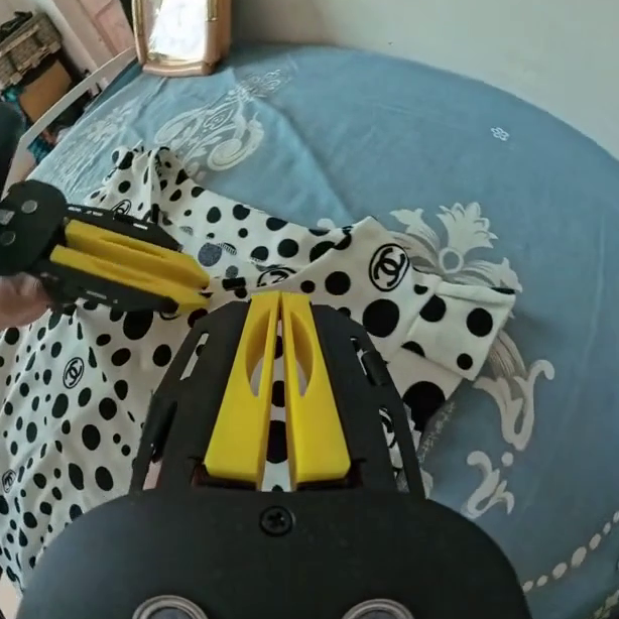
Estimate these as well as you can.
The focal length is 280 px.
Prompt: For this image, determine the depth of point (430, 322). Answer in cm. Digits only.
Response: 18.4

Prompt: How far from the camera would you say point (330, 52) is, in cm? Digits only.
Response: 38.3

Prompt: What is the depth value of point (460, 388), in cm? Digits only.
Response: 18.6

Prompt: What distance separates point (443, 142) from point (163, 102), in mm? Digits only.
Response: 533

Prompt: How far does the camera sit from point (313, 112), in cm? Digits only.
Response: 31.7

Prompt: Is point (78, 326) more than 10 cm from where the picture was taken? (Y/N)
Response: Y

